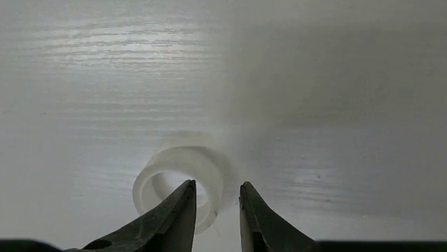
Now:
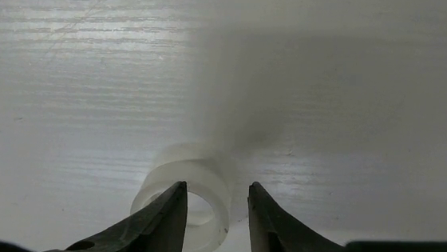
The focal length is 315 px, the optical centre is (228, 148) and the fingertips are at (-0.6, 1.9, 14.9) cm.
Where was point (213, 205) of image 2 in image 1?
[209, 189]
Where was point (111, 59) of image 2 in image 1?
[119, 59]
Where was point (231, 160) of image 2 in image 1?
[225, 148]
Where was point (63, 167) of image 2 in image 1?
[78, 155]
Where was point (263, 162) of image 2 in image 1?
[256, 149]
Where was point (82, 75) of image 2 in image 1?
[96, 73]
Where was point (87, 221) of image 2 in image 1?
[99, 207]
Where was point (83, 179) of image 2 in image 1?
[95, 167]
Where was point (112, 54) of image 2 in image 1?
[120, 55]
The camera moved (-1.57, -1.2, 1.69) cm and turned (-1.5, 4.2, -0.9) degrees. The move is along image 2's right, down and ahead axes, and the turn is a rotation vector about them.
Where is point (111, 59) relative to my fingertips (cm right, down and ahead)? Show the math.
In image 1: (119, 59)
Lens distortion: small
With the camera's turn undone = (119, 59) rotated by (1.5, -4.2, 0.9) degrees = (93, 45)
Parallax in x = 93 - 111 = -18 px
Pixels from centre = 93 - 228 = -135 px
Depth = (focal length × move right - pixels from centre × move ahead) / parallax = (315 × (-1.57) - (-135) × 1.69) / (-18) = (-494.55 - (-228.15)) / (-18) = -266.4 / (-18) = 14.8 cm
Right of the camera = (x - centre x) × depth / focal length = (111 - 228) × 14.8 / 315 = -5.5 cm
Down from the camera = (y - centre y) × depth / focal length = (59 - 148) × 14.8 / 315 = -4.2 cm
Offset = (right, down, depth) - fingertips = (-5.5, -4.2, 14.8) - (-0.6, 1.9, 14.9) = (-4.9, -6.1, -0.1) cm
Between the fingers? no
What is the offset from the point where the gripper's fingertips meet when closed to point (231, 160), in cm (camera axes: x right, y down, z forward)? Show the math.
In image 1: (225, 148)
Lens distortion: small
With the camera's turn undone = (225, 148) rotated by (1.5, -4.2, 0.9) degrees = (202, 140)
Parallax in x = 202 - 231 = -29 px
Pixels from centre = 202 - 228 = -26 px
Depth = (focal length × move right - pixels from centre × move ahead) / parallax = (315 × (-1.57) - (-26) × 1.69) / (-29) = (-494.55 - (-43.94)) / (-29) = -450.61 / (-29) = 15.5 cm
Right of the camera = (x - centre x) × depth / focal length = (231 - 228) × 15.5 / 315 = 0.1 cm
Down from the camera = (y - centre y) × depth / focal length = (160 - 148) × 15.5 / 315 = 0.6 cm
Offset = (right, down, depth) - fingertips = (0.1, 0.6, 15.5) - (-0.6, 1.9, 14.9) = (0.7, -1.3, 0.6) cm
Between the fingers? maybe
